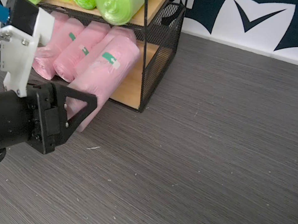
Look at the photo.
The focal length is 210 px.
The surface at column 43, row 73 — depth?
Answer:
Around 417 mm.
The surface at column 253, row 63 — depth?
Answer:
Around 480 mm.
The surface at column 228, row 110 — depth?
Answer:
Around 415 mm.
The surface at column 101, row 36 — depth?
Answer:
Around 435 mm.
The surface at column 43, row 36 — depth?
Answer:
Around 211 mm.
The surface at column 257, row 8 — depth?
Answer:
Around 483 mm.
